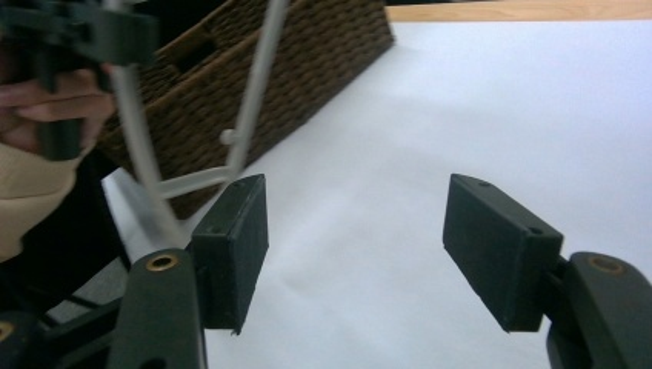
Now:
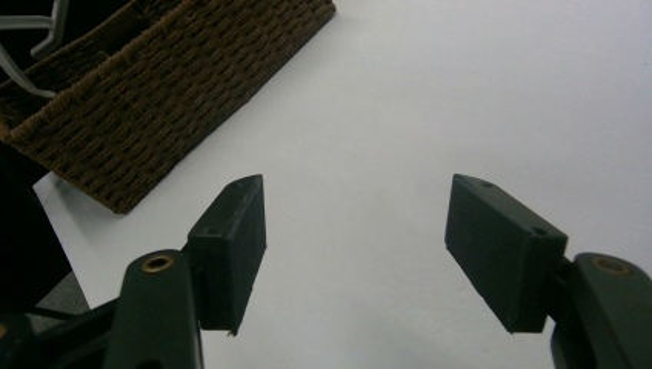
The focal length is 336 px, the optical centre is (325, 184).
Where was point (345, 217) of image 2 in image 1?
[406, 245]
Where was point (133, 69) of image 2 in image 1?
[210, 88]
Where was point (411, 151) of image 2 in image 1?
hidden
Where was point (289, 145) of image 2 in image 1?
[349, 168]
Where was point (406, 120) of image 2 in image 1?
[469, 155]
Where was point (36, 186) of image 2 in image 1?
[100, 185]
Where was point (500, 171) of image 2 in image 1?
[569, 215]
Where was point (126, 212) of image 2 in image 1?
[186, 219]
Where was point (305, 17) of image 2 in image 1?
[366, 46]
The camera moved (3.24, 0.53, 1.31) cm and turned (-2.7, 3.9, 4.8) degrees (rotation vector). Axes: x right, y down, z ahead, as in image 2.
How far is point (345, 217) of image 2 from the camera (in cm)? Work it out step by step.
Match in image 1: (406, 245)
Lens distortion: small
With the camera's turn undone = (406, 245) rotated by (2.7, -3.9, -4.8) degrees = (386, 222)
Shift in x = 386 - 345 = 41 px
Pixels from centre = 386 - 325 = 61 px
Depth = (focal length * move right - pixels from centre * move ahead) / shift = (336 * 3.24 - 61 * 1.31) / 41 = (1088.64 - 79.91) / 41 = 1008.73 / 41 = 24.6 cm
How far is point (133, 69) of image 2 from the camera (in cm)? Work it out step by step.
Match in image 1: (210, 88)
Lens distortion: small
With the camera's turn undone = (210, 88) rotated by (2.7, -3.9, -4.8) degrees = (173, 79)
Shift in x = 173 - 133 = 40 px
Pixels from centre = 173 - 325 = -152 px
Depth = (focal length * move right - pixels from centre * move ahead) / shift = (336 * 3.24 - (-152) * 1.31) / 40 = (1088.64 - (-199.12)) / 40 = 1287.76 / 40 = 32.2 cm
